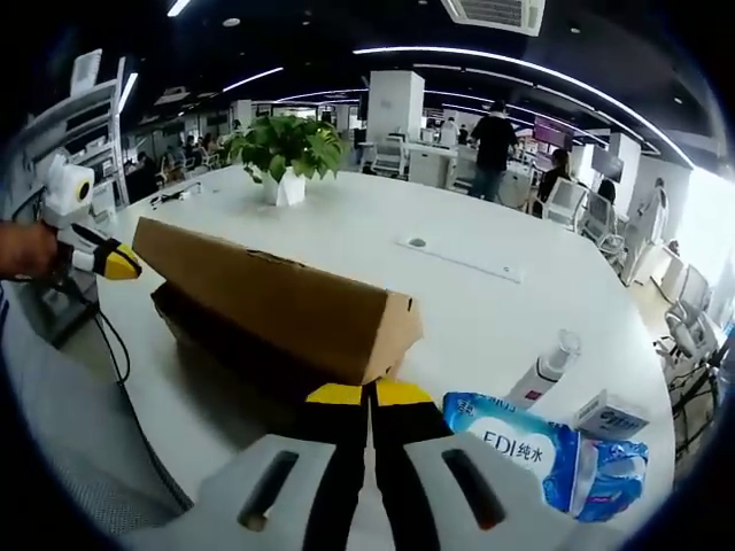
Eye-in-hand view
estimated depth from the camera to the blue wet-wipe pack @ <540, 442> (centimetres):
14
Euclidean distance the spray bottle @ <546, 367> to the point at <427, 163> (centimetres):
313
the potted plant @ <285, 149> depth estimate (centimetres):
59
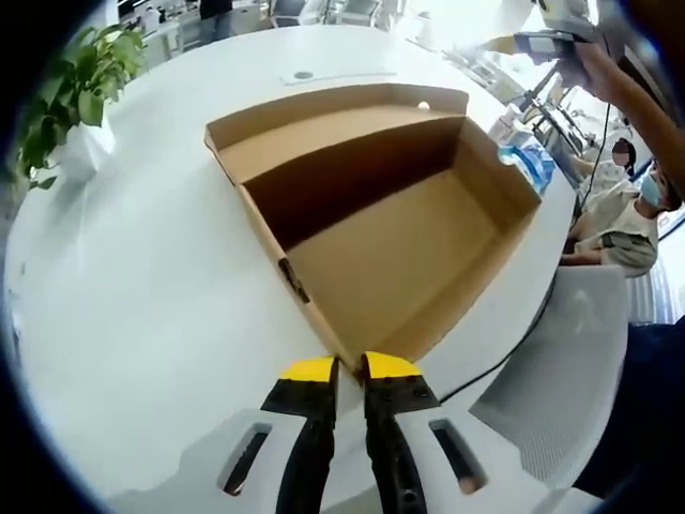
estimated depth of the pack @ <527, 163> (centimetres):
34
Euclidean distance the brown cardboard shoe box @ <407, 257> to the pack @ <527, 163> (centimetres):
39
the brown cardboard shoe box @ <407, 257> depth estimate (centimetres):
23
